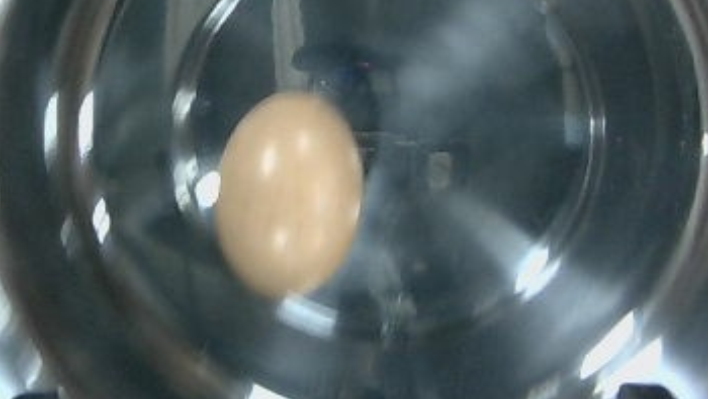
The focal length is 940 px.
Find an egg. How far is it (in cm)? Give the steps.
Location: (276, 242)
Endpoints: (219, 187), (361, 204)
Size in the image = √((361 − 219)² + (204 − 187)²) = 143 px
Actual size ≈ 4.4 cm
Depth = focal length × actual size / size in the image = 940 × 4.4 / 143 = 28.9 cm
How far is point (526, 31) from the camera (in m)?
0.298
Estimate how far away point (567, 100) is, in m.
0.298
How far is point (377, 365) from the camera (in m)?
0.296
